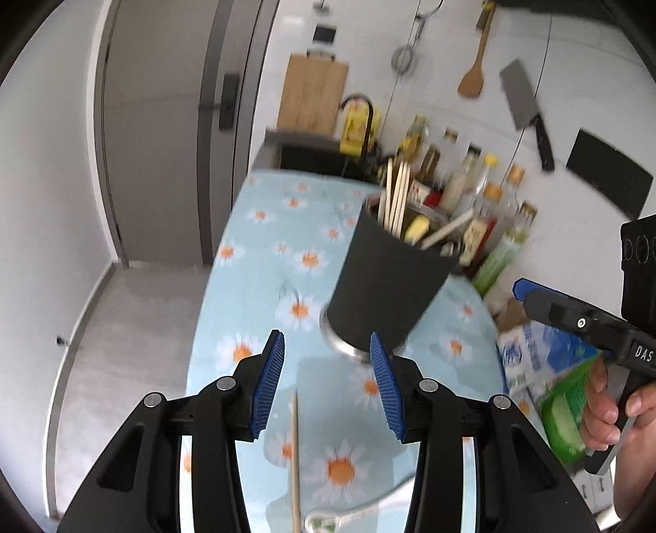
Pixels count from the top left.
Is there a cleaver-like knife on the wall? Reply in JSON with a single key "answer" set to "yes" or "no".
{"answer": "yes"}

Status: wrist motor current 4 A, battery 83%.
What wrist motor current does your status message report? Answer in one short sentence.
The wrist motor current is 4 A.

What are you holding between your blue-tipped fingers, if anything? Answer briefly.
Nothing; they're open and empty.

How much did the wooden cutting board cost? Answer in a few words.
I can't tell from the photo.

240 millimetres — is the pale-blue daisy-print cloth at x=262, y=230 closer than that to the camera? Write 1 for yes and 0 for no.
0

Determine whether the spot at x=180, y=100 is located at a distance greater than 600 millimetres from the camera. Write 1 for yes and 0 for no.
1

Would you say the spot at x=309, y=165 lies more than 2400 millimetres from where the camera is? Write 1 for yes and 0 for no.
0

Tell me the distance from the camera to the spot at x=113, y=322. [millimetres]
1034

